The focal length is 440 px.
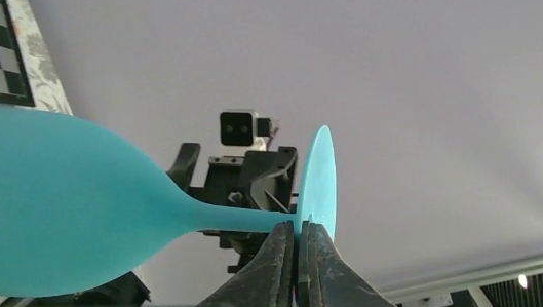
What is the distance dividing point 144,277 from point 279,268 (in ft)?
3.065

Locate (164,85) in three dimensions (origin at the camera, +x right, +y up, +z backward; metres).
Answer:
(-0.199, 0.127, -0.859)

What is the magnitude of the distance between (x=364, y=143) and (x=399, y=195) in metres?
0.128

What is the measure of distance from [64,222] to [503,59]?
0.800 metres

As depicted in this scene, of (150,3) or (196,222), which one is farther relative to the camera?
(150,3)

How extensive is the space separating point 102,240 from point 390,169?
73.9 centimetres

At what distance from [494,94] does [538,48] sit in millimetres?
106

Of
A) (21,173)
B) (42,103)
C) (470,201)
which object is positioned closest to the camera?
(21,173)

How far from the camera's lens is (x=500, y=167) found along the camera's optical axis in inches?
32.02

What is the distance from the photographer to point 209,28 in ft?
2.716

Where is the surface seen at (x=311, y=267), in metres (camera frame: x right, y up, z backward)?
(0.009, -0.026, -0.098)

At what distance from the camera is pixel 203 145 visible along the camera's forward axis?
87.9 cm

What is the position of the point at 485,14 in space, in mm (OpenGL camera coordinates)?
(374, 243, -752)

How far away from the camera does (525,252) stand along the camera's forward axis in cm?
85.3

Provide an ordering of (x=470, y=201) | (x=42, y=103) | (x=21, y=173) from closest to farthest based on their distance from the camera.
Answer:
1. (x=21, y=173)
2. (x=42, y=103)
3. (x=470, y=201)

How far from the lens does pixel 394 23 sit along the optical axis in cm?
77.9

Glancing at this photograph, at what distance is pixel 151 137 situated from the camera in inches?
34.86

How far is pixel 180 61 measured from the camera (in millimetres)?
846

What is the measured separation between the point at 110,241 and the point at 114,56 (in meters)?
0.761

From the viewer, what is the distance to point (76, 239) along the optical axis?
15.9 cm

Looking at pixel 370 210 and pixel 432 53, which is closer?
pixel 432 53

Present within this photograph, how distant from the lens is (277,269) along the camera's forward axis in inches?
3.79
